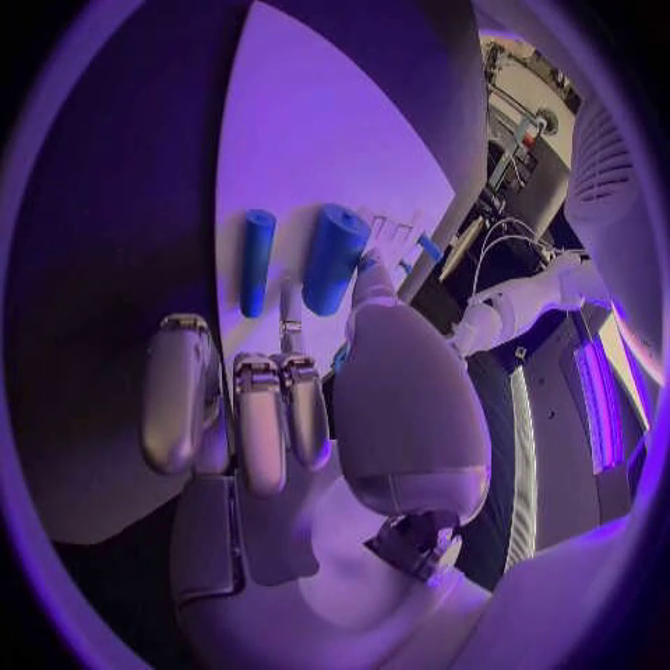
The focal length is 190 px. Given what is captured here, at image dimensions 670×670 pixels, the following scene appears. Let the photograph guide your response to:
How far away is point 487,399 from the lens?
1.705 metres

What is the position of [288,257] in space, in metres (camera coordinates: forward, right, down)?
(0.115, -0.027, -0.039)

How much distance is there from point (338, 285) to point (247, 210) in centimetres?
6.7

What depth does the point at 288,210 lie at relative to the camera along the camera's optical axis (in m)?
0.093

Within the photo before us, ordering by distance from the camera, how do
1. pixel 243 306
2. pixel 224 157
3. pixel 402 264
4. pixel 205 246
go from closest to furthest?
pixel 224 157, pixel 205 246, pixel 243 306, pixel 402 264

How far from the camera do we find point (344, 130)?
0.259ft

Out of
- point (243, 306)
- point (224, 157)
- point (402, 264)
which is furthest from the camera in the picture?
point (402, 264)

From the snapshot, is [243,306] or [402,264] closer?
[243,306]

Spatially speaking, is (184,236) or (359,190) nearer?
(184,236)

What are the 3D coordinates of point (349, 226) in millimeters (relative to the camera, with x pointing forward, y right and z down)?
(101, 11, -49)

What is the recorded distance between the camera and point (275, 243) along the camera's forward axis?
0.102 m

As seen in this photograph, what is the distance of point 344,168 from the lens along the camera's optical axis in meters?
0.097

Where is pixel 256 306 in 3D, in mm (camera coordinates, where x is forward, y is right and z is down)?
(105, -43, -13)

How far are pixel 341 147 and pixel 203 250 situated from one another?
8.6 centimetres

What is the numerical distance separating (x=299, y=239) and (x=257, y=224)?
4.0cm

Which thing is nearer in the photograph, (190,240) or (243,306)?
(190,240)

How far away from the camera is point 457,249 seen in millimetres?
1413

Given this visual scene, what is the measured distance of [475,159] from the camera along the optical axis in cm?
23.2

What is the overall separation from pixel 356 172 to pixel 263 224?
71 mm

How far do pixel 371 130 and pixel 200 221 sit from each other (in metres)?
0.105

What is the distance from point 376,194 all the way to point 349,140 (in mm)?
52

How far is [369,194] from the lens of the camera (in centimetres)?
12.6

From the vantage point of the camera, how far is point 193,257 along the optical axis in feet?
0.240
